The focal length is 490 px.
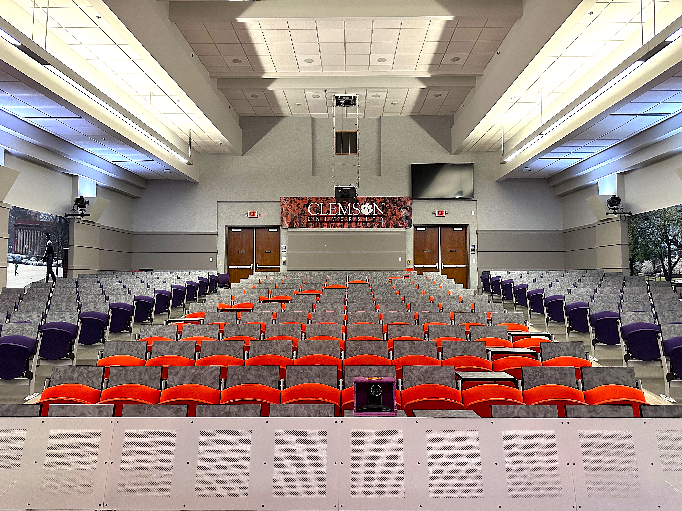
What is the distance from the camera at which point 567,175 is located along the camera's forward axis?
52.7ft

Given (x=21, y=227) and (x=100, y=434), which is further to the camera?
(x=21, y=227)

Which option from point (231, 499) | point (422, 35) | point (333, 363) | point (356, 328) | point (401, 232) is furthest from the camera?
point (401, 232)

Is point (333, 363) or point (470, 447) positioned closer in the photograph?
point (470, 447)

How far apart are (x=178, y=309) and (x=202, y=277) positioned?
6.93 feet

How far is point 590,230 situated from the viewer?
15.9 metres

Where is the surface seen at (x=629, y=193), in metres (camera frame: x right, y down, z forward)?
(8.19, -1.78, 13.90)

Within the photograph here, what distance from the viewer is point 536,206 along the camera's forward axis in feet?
58.1

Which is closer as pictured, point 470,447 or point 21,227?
point 470,447

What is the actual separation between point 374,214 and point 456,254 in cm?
336

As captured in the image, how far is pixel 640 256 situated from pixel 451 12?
8552mm

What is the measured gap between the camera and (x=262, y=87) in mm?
14047

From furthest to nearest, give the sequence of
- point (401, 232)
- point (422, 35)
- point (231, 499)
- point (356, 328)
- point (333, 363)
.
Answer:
point (401, 232) → point (422, 35) → point (356, 328) → point (333, 363) → point (231, 499)

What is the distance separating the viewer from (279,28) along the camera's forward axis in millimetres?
10602

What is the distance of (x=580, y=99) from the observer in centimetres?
958

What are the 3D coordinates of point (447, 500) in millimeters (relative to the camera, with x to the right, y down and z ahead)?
(622, 1423, 2840)

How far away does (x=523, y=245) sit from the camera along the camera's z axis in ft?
58.0

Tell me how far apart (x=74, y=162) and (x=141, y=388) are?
38.9 ft

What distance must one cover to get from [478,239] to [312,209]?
6.07 m

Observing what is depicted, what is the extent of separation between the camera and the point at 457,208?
57.6 feet

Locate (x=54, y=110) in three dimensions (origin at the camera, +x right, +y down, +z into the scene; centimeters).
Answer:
(-569, -289, 973)

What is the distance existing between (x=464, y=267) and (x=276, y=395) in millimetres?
14704

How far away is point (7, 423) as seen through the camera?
3.00 m
